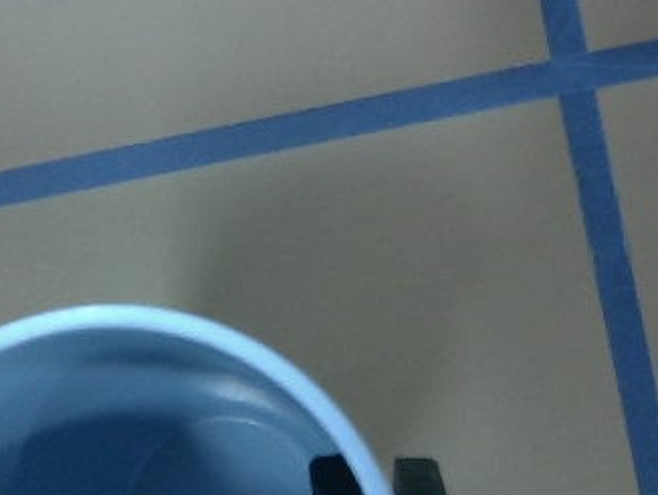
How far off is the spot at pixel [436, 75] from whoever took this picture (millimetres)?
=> approx. 258 mm
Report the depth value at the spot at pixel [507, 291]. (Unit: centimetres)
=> approx. 25.4 cm
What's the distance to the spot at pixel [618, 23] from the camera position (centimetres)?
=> approx. 25.7 cm
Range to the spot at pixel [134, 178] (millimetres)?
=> approx. 257 mm
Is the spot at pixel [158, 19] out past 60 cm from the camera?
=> no
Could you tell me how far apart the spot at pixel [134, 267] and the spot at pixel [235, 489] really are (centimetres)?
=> approx. 6.8 cm
